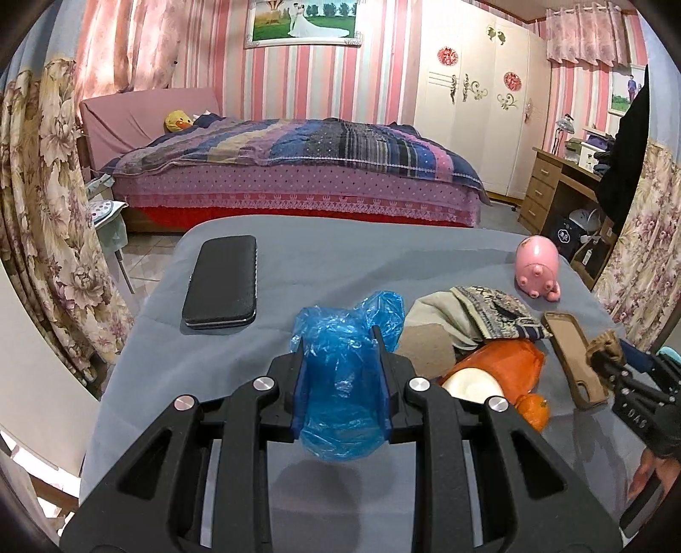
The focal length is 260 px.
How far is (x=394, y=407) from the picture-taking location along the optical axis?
0.066 m

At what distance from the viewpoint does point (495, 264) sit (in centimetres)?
37.1

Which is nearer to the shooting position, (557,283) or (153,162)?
(557,283)

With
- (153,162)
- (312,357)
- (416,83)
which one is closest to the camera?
(312,357)

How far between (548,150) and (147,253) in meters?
3.647

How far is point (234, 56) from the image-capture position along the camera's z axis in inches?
84.28

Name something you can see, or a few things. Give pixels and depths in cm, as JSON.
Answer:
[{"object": "blue bag", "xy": [340, 383], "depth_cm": 9.2}]

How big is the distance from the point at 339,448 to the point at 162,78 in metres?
2.786

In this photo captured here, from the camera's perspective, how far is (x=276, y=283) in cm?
30.1

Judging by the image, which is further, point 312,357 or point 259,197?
point 259,197

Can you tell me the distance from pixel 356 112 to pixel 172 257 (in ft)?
9.566

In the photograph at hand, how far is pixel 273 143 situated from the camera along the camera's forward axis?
1.116 meters

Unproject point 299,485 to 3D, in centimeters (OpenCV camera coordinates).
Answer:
(-2.7, 14.5, 13.2)

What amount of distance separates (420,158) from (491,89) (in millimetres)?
1872

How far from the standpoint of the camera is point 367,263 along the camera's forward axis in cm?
33.1

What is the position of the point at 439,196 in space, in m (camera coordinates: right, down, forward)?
(0.464, -0.344, 1.129)

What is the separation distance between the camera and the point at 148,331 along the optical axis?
222 millimetres

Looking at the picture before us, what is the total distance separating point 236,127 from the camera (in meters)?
1.858
